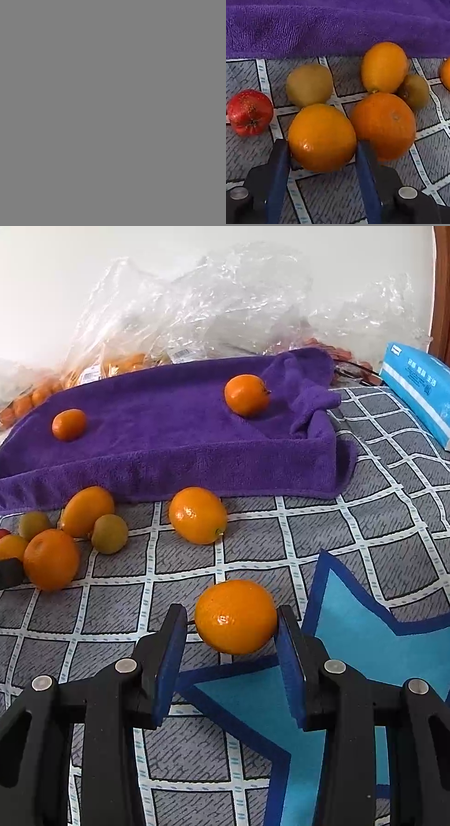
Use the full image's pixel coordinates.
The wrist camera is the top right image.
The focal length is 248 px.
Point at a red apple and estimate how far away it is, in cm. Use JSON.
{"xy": [250, 112], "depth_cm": 11.7}
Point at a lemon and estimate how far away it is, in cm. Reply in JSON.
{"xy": [384, 67], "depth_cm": 15.1}
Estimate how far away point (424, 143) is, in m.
0.158
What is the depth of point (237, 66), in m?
0.144
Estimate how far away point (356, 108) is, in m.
0.137
